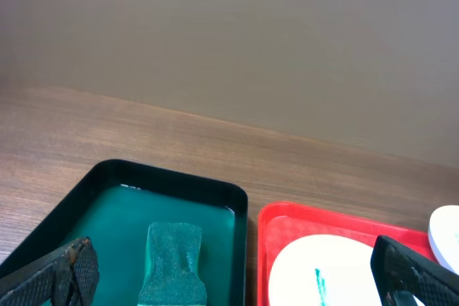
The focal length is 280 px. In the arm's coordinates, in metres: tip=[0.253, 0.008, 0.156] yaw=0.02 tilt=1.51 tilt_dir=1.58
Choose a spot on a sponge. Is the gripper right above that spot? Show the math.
Sponge: pixel (172, 287)
Going straight down, the gripper lands: below the picture
Error right in the picture: about -0.022 m
Error up in the picture: about 0.074 m
Picture right, in the arm's axes = (cos(yaw), sin(yaw)) = (cos(0.02), sin(0.02)) = (1.000, 0.020)
Picture up, in the arm's axes = (-sin(yaw), cos(yaw)) = (-0.020, 1.000)
Move = error right * picture right + error up * picture up = -0.022 * (1.000, 0.020) + 0.074 * (-0.020, 1.000) = (-0.023, 0.074) m
Goal = tip + move = (0.253, 0.008) + (-0.023, 0.074) = (0.230, 0.082) m
Length of the move = sqrt((-0.023)^2 + 0.074^2) = 0.077 m
Lined up (within 0.02 m)? 0.077 >= 0.02, so no
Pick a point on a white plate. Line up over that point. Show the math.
White plate: pixel (324, 258)
Going straight down, the gripper lands: below the picture
Error right in the picture: about 0.141 m
Error up in the picture: about 0.151 m
Picture right, in the arm's axes = (cos(yaw), sin(yaw)) = (cos(0.02), sin(0.02)) = (1.000, 0.020)
Picture up, in the arm's axes = (-sin(yaw), cos(yaw)) = (-0.020, 1.000)
Move = error right * picture right + error up * picture up = 0.141 * (1.000, 0.020) + 0.151 * (-0.020, 1.000) = (0.138, 0.154) m
Goal = tip + move = (0.253, 0.008) + (0.138, 0.154) = (0.391, 0.162) m
Length of the move = sqrt(0.138^2 + 0.154^2) = 0.207 m
Lined up already (within 0.02 m)? 0.207 >= 0.02, so no
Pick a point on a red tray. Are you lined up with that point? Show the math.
Red tray: pixel (290, 220)
Going straight down, the gripper lands: below the picture
Error right in the picture: about 0.112 m
Error up in the picture: about 0.215 m
Picture right, in the arm's axes = (cos(yaw), sin(yaw)) = (cos(0.02), sin(0.02)) = (1.000, 0.020)
Picture up, in the arm's axes = (-sin(yaw), cos(yaw)) = (-0.020, 1.000)
Move = error right * picture right + error up * picture up = 0.112 * (1.000, 0.020) + 0.215 * (-0.020, 1.000) = (0.108, 0.217) m
Goal = tip + move = (0.253, 0.008) + (0.108, 0.217) = (0.361, 0.225) m
Length of the move = sqrt(0.108^2 + 0.217^2) = 0.242 m
Lined up (within 0.02 m)? 0.242 >= 0.02, so no
